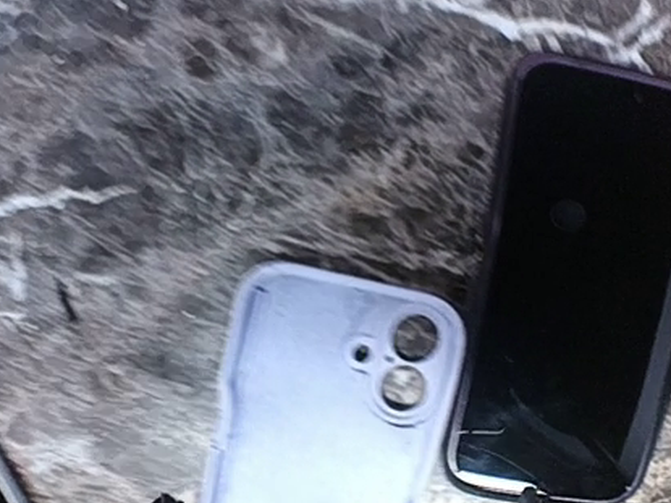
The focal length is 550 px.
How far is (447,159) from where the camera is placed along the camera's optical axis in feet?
0.600

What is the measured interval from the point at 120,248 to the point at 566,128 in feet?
0.539

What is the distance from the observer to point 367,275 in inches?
7.36

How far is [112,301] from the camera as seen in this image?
7.91 inches

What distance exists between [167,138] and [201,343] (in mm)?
77

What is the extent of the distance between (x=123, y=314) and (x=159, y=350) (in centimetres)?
2.0

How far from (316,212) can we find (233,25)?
7.8 centimetres

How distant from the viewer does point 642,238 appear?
0.162m

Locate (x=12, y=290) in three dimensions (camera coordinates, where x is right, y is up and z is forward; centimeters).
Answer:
(-13.8, -1.7, 20.9)

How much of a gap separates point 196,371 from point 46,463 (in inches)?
3.55

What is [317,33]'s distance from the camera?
18.9cm

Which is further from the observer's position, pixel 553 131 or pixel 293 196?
pixel 293 196

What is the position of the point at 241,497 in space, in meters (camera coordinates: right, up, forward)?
(-0.036, -0.093, 0.194)

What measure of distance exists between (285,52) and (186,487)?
0.168 m

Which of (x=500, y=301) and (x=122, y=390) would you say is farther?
(x=122, y=390)

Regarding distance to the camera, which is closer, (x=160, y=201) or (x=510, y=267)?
(x=510, y=267)

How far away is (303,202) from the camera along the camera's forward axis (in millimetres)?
190

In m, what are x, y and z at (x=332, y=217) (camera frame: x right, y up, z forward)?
(-0.001, 0.012, 0.188)

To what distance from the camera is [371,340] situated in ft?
0.604

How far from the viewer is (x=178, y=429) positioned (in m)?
0.198

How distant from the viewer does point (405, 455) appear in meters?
0.184
